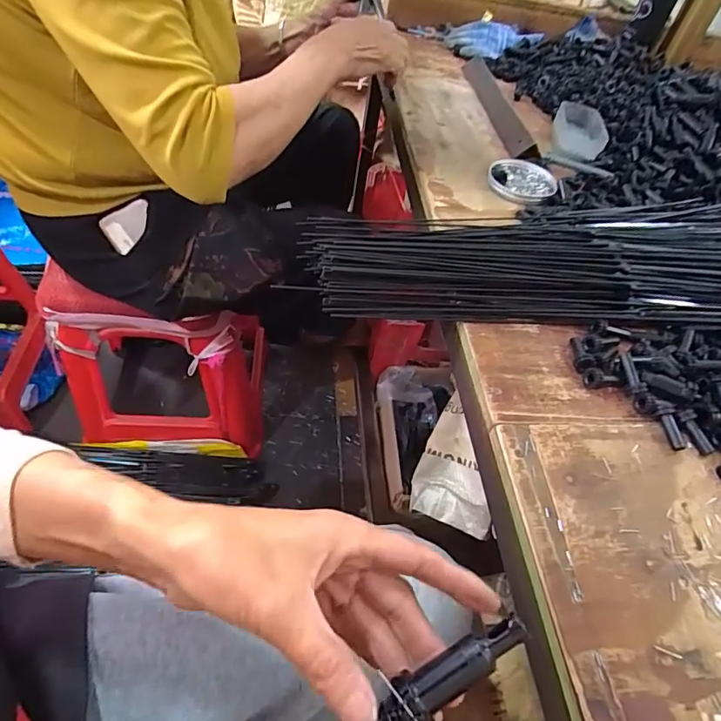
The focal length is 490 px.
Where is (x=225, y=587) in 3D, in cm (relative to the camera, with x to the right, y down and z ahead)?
(-5.8, 9.8, 21.0)

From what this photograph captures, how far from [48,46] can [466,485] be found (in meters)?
0.787

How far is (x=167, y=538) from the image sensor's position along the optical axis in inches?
8.80

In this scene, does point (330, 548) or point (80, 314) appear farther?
point (80, 314)

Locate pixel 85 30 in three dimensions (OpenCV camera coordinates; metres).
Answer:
(-0.251, -0.302, 0.444)

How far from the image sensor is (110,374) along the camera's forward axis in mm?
1210

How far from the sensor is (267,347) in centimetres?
131.5

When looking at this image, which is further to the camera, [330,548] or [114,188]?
[114,188]

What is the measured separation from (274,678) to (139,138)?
49.5 cm

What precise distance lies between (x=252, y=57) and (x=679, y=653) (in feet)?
3.122

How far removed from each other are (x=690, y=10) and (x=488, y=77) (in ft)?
1.501

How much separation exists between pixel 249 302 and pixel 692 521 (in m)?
0.599

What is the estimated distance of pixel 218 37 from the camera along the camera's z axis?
2.073 ft

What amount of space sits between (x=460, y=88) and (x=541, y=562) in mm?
758

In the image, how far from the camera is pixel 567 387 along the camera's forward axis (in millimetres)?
433

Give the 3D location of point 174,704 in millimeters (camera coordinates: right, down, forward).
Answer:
(-122, 226, 319)

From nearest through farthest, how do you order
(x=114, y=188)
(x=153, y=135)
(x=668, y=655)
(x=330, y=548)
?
(x=330, y=548) < (x=668, y=655) < (x=153, y=135) < (x=114, y=188)

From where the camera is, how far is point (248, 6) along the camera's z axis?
1.817 meters

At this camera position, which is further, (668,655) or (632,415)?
(632,415)

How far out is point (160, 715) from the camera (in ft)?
1.053

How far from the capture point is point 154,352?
51.28 inches

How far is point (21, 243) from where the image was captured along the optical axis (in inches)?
55.38

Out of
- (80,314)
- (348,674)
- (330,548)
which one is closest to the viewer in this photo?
(348,674)
